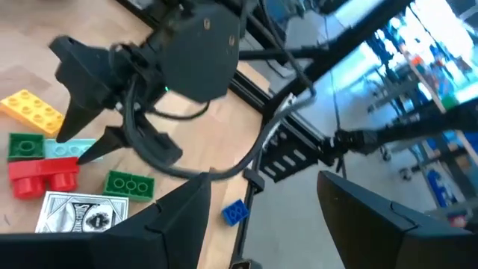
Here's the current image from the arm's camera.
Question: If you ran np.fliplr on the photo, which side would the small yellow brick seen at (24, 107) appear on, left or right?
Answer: right

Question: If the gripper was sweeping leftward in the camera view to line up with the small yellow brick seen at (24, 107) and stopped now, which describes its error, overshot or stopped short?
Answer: stopped short

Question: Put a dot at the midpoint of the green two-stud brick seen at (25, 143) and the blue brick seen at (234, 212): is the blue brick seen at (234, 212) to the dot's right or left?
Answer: right

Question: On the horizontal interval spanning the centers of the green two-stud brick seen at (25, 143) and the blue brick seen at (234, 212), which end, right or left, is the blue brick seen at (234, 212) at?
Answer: right

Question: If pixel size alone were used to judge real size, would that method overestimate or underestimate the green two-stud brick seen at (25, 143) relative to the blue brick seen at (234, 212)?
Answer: overestimate

